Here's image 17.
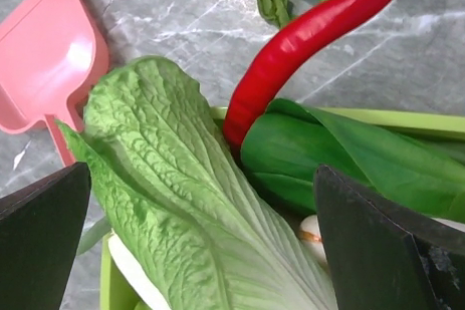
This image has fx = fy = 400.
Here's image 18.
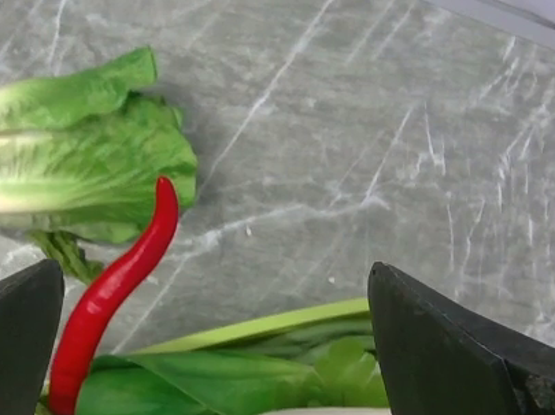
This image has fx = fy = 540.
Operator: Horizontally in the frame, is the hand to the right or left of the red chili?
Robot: right
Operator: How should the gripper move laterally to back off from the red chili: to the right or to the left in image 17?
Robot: left
